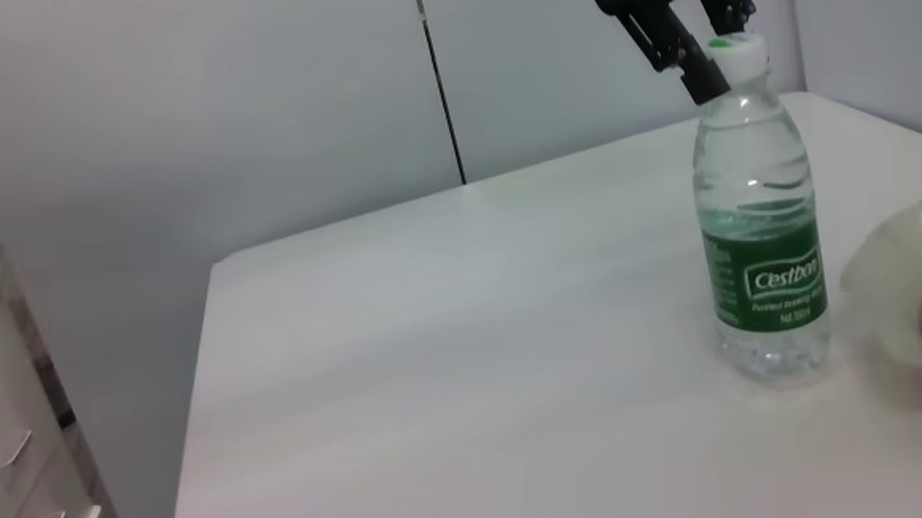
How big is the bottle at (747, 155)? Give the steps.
Physical size ≈ 18.2 cm
Opposite edges: (726, 35), (785, 373)
Size in the image = √((785 − 726)² + (373 − 35)²) = 343 px
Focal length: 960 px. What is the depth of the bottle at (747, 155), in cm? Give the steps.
Distance = focal length × physical size ÷ size in the image = 960 × 18.2 ÷ 343 = 50.9 cm
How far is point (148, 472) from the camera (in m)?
0.937
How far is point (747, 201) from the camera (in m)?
0.480
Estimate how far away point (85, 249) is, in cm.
86.9
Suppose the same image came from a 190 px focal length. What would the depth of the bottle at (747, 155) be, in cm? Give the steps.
Distance = focal length × physical size ÷ size in the image = 190 × 18.2 ÷ 343 = 10.1 cm
